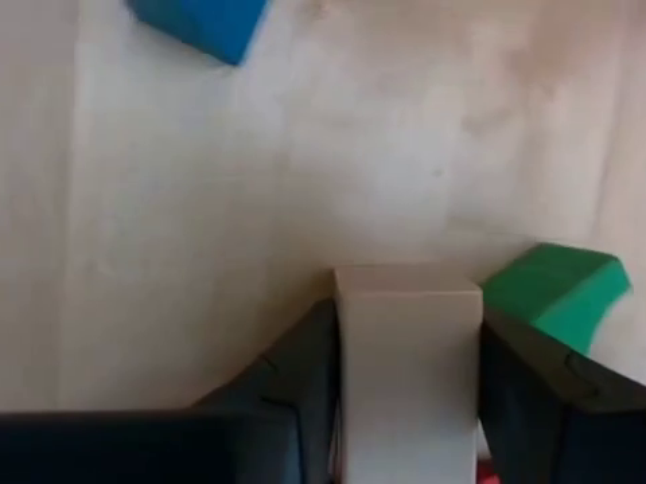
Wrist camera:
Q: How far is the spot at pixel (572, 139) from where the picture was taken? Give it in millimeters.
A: Somewhere near 117 mm.
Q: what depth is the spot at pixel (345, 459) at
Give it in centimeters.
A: Approximately 8.8 cm.
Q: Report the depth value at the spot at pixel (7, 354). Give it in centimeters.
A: That's 10.5 cm.
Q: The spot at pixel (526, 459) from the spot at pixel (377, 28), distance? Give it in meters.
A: approx 0.099 m
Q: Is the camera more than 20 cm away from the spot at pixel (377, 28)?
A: No
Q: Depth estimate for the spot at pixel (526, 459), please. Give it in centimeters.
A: Depth: 6.5 cm.
